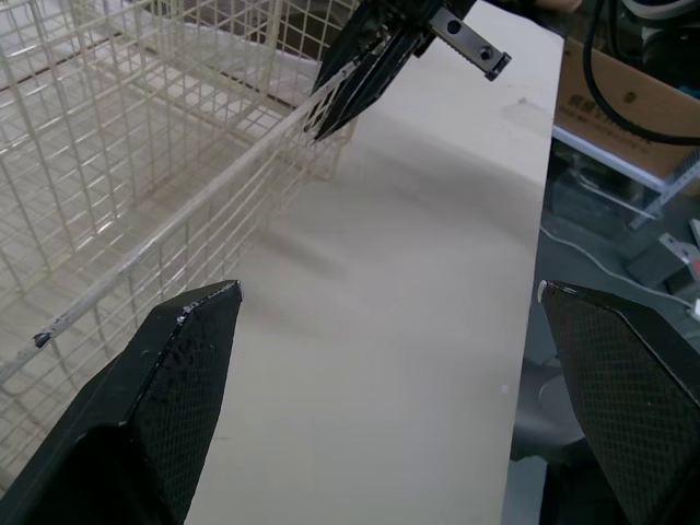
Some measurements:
Seen from the camera, the spot at pixel (216, 156) lies at a depth of 287 mm.
The spot at pixel (500, 67) appears at a camera distance of 218 mm.
Between the spot at pixel (253, 103) and the spot at pixel (83, 389), the one lying at greater depth is the spot at pixel (253, 103).
The scene depth at the spot at pixel (458, 359) is 242 mm.
